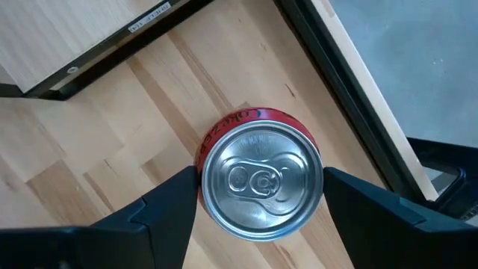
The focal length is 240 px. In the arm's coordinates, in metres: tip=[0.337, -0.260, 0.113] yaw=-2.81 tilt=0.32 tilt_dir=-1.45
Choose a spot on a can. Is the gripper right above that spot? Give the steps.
Can: pixel (258, 161)
Going straight down, the gripper lands at: (267, 177)
Offset right in the image ≈ -0.004 m
Offset up in the image ≈ 0.007 m
Image right, in the arm's axes = (cos(yaw), sin(yaw)) = (cos(-2.81), sin(-2.81)) = (-0.946, -0.326)
Image up, in the arm's axes = (-sin(yaw), cos(yaw)) = (0.326, -0.946)
Move = offset right * image right + offset up * image up = -0.004 * (-0.946, -0.326) + 0.007 * (0.326, -0.946) = (0.006, -0.005) m
Target = tip + move = (0.337, -0.260) + (0.006, -0.005) = (0.343, -0.265) m
Distance to move = sqrt(0.006^2 + (-0.005)^2) = 0.008 m
Lined up (within 0.02 m)? 0.008 < 0.02, so yes
